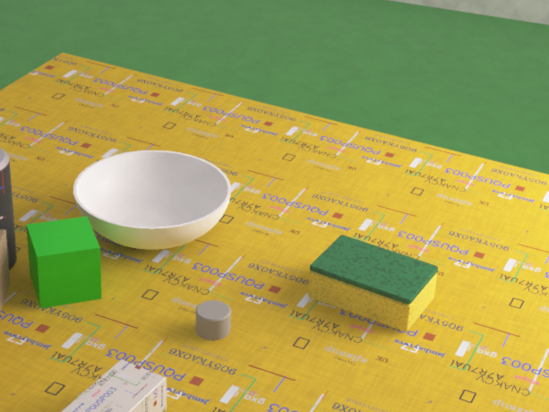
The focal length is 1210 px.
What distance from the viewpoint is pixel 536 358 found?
1115 millimetres

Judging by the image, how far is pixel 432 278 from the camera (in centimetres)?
116.3

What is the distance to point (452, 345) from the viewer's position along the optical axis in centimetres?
112.7

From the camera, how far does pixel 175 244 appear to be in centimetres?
121.5

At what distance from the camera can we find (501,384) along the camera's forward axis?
1.080 metres

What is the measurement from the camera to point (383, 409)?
1043 millimetres

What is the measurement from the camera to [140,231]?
1.186 m

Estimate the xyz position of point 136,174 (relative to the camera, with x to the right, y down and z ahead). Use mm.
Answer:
(-150, -35, 1321)

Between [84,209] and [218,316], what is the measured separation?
0.197 m

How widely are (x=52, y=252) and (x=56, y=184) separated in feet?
0.780

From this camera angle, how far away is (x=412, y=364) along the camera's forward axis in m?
1.100

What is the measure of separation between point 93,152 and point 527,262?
0.517 meters

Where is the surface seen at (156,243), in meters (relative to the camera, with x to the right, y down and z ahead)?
(-0.117, 0.037, 1.200)

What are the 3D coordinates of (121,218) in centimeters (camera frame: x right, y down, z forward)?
(-16.3, 1.3, 128.6)

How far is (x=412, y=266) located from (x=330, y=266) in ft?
0.265

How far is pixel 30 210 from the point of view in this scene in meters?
1.301
